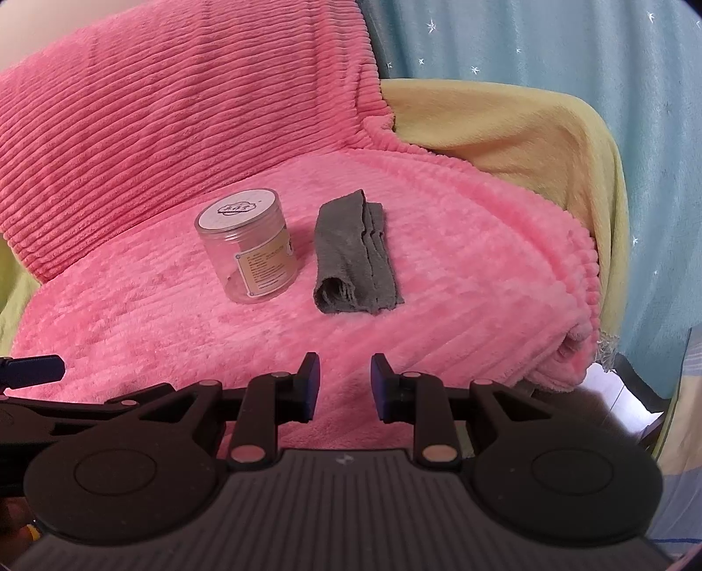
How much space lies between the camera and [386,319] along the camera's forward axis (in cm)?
25.7

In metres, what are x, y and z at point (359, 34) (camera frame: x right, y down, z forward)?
(0.034, -0.518, 0.543)

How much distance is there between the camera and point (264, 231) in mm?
283

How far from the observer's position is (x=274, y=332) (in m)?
0.273

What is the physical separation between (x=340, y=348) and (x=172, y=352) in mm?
162

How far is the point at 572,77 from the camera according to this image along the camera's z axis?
1.255 ft

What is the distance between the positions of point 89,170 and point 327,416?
0.544m

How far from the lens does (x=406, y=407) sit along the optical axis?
0.088 m

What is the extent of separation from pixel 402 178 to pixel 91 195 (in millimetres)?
531

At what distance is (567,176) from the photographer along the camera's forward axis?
364mm

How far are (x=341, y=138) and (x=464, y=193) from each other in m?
0.329

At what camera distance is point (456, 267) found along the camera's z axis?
297mm

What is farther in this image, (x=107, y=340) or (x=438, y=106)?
(x=438, y=106)

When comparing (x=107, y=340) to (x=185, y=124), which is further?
(x=185, y=124)

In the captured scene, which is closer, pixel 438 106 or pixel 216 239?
pixel 216 239

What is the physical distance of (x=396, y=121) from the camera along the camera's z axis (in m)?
0.599

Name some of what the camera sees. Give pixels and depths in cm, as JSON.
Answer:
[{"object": "cloth", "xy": [356, 255], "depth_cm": 29.2}, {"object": "blue star-patterned curtain", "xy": [571, 44], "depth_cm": 34.2}, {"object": "jar", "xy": [248, 246], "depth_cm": 27.8}]

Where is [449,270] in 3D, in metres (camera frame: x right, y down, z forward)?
(0.099, -0.010, 0.295)
